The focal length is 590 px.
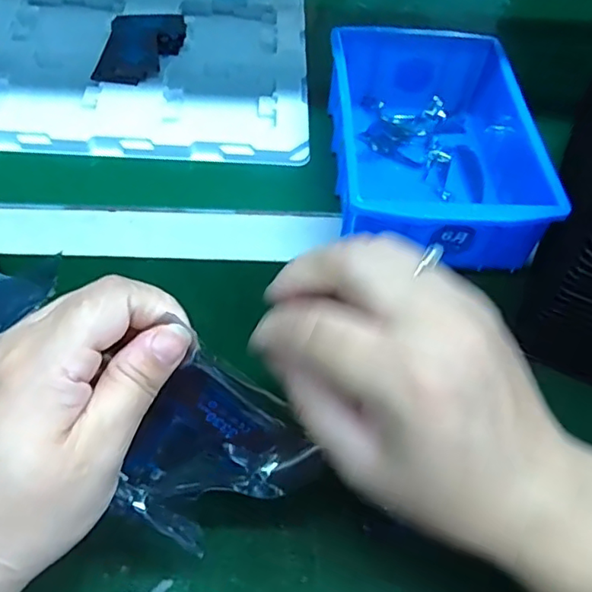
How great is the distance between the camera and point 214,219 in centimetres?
41.3

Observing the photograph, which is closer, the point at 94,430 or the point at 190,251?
the point at 94,430

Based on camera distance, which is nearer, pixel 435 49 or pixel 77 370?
pixel 77 370

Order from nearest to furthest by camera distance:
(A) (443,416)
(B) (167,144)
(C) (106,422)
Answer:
(A) (443,416) → (C) (106,422) → (B) (167,144)

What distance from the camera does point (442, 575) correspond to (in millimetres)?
280

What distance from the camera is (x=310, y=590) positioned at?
27.7 cm

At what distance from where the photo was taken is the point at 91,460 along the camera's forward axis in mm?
187

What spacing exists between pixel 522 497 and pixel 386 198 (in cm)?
19.9

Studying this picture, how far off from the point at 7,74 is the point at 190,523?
0.396m

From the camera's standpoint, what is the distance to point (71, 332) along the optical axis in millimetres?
189

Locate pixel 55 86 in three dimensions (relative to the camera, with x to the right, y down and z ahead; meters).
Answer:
(-0.196, -0.172, 0.479)

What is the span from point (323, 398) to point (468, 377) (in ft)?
0.178

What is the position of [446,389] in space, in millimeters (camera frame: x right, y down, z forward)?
(44, 27, 170)

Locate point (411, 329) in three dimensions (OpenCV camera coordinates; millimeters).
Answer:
(35, 10, 180)

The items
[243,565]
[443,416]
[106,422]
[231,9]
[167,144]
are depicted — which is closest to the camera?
[443,416]

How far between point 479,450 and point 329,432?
5.1 cm

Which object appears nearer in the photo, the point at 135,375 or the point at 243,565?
the point at 135,375

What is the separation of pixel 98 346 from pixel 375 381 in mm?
92

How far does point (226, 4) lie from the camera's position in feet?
1.846

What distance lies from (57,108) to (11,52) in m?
0.088

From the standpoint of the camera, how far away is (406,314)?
0.183 meters

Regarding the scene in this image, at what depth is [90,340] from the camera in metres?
0.192

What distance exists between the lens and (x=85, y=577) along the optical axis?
0.273 metres
